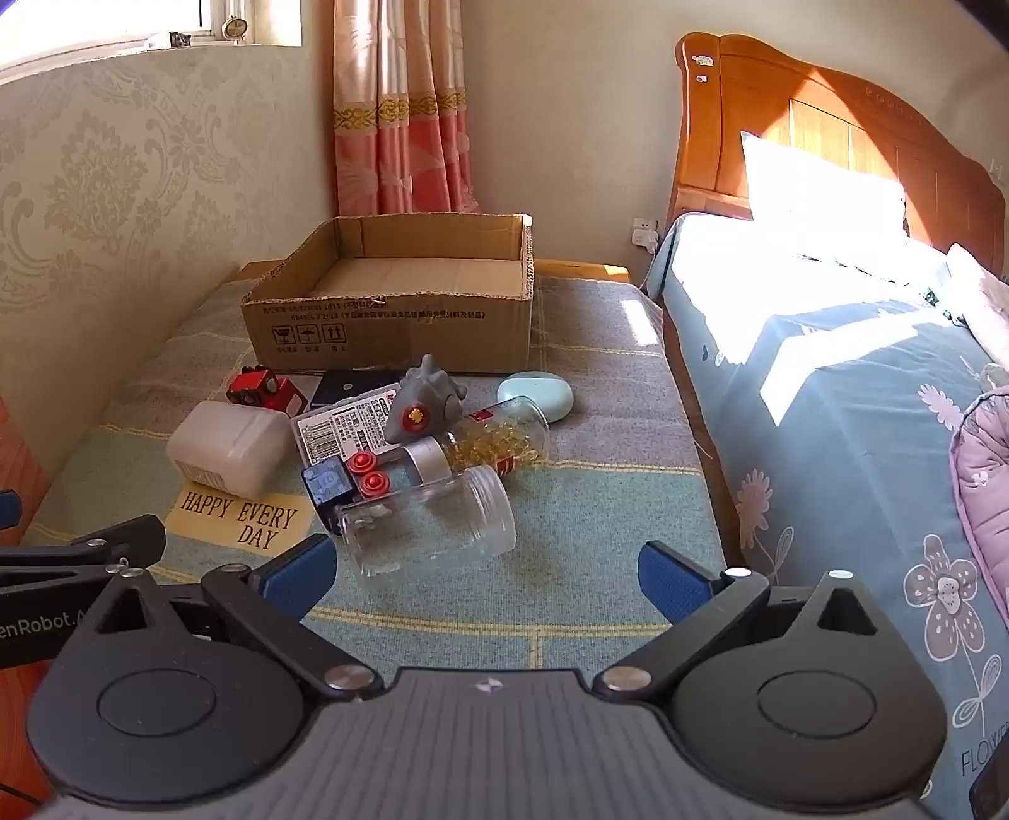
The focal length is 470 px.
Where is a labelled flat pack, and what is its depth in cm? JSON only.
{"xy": [340, 424], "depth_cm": 32.7}
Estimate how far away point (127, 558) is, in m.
0.118
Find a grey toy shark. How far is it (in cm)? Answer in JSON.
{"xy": [423, 408], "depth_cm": 29.5}
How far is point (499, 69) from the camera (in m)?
1.137
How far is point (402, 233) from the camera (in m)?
0.553
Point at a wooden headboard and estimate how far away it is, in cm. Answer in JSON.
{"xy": [820, 125], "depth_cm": 98.5}
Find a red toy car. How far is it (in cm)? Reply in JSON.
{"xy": [262, 392], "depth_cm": 31.6}
